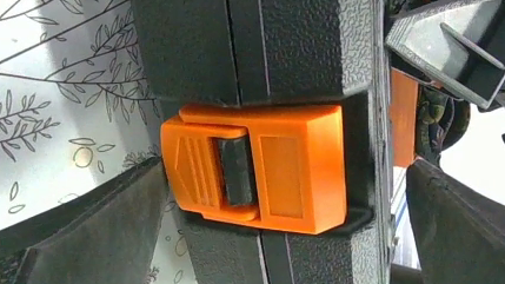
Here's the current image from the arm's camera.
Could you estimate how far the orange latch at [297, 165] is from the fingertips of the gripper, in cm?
Distance is 3.0 centimetres.
